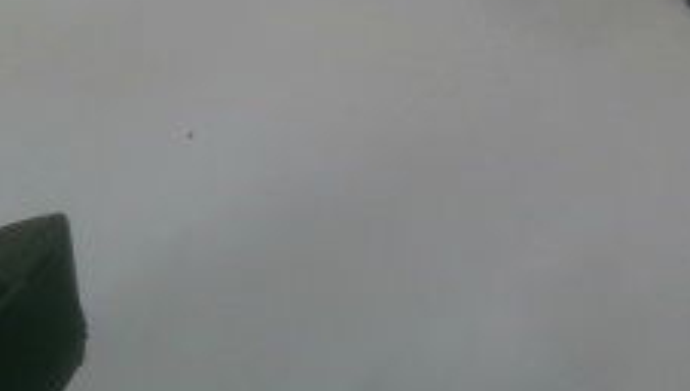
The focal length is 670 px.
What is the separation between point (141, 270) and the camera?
0.173m

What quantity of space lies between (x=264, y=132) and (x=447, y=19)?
75mm

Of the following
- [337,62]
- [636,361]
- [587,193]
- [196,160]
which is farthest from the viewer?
[337,62]

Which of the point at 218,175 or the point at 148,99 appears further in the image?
the point at 148,99

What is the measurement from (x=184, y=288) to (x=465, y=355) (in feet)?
0.234

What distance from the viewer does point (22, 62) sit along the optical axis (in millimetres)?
238

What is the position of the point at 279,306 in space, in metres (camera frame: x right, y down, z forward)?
(-0.016, 0.027, 0.160)

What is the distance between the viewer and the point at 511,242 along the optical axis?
6.45 inches

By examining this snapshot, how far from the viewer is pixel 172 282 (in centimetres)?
16.9

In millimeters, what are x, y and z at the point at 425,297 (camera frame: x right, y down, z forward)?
(19, 24, 157)

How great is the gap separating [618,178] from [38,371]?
14.5 cm

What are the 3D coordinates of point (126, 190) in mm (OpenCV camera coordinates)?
(-64, -1, 191)

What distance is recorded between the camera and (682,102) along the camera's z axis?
0.186 m

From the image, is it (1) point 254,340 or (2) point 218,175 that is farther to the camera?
(2) point 218,175

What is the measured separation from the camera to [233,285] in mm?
166

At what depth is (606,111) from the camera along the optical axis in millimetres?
187

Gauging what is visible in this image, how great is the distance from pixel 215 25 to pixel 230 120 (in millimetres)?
51

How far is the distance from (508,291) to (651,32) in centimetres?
10.5

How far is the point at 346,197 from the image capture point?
0.179 meters

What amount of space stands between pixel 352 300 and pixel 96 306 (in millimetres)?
66

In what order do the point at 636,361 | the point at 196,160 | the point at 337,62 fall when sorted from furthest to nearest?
1. the point at 337,62
2. the point at 196,160
3. the point at 636,361

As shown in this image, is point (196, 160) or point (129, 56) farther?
point (129, 56)

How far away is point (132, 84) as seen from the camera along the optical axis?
0.222 meters
